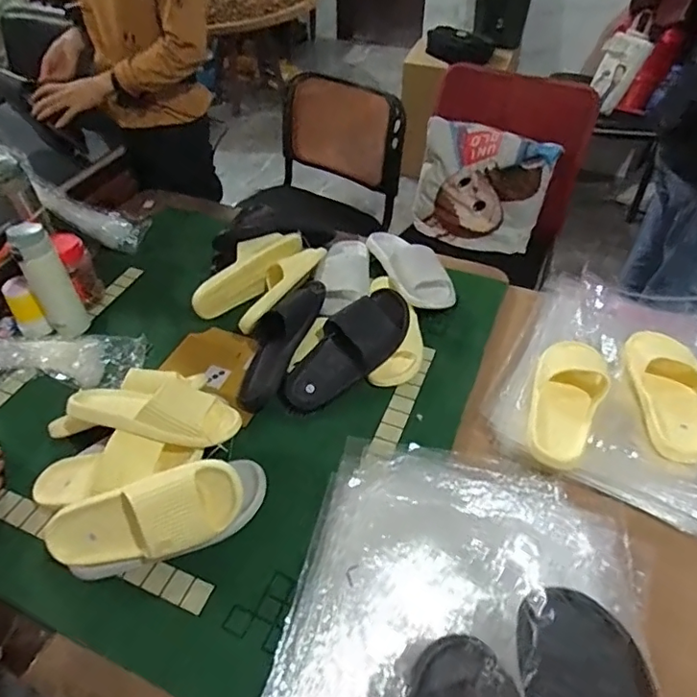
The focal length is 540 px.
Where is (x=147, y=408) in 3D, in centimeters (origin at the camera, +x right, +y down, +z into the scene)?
(-26.5, 7.9, 71.0)

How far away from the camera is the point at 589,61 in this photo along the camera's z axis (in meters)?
2.016

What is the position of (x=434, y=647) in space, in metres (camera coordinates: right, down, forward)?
(0.087, 0.301, 0.543)

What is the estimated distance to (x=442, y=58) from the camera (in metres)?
2.132

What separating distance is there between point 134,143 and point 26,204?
1.111 feet

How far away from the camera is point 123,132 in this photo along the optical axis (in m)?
1.238

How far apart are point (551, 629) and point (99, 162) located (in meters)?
1.261

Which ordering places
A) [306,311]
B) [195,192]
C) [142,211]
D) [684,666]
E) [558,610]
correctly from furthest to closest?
1. [195,192]
2. [142,211]
3. [306,311]
4. [684,666]
5. [558,610]

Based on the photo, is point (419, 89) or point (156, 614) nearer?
point (156, 614)

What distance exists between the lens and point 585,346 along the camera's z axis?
0.896 metres

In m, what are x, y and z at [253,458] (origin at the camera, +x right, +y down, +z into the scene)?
(-0.144, 0.167, 0.819)

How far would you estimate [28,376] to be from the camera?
92.7 cm

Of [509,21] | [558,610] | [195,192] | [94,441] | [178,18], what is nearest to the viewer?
[558,610]

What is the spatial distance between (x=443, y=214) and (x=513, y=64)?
944 mm

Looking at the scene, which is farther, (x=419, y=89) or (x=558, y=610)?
(x=419, y=89)

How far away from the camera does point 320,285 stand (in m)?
0.944

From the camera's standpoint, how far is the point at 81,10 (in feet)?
3.863

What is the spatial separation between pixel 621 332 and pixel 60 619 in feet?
3.123

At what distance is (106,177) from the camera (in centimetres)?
125.1

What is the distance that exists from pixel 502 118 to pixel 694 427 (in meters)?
0.953

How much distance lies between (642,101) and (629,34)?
224 mm

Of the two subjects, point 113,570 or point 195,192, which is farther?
point 195,192

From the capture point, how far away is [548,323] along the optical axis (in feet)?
3.063
